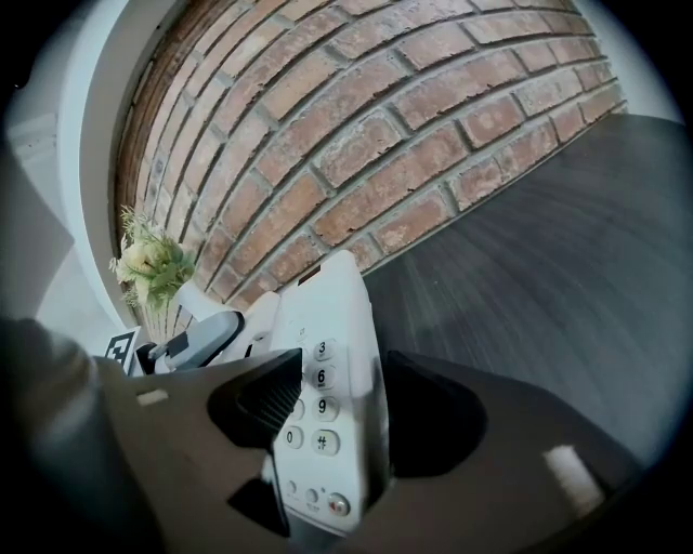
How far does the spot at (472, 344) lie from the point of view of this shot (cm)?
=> Approx. 8.6 cm.
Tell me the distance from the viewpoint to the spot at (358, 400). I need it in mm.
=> Approx. 74 mm.
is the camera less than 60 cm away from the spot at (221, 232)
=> Yes.
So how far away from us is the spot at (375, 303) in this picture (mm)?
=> Approx. 188 mm.
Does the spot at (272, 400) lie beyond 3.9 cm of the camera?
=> Yes.
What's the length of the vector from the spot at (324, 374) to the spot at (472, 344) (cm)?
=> Approx. 9.8 cm.
